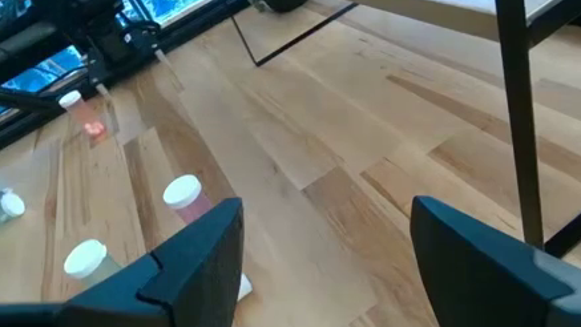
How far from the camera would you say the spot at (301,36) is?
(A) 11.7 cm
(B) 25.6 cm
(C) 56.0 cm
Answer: (C)
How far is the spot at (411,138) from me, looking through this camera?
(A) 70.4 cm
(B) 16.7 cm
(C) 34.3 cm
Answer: (C)
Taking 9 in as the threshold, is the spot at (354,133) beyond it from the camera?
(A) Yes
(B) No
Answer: (A)
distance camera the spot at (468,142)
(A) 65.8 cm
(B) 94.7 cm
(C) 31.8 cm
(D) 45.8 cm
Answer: (C)
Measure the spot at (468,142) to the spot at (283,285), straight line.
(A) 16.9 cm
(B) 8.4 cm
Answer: (A)
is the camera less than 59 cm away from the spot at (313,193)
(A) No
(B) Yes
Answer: (B)
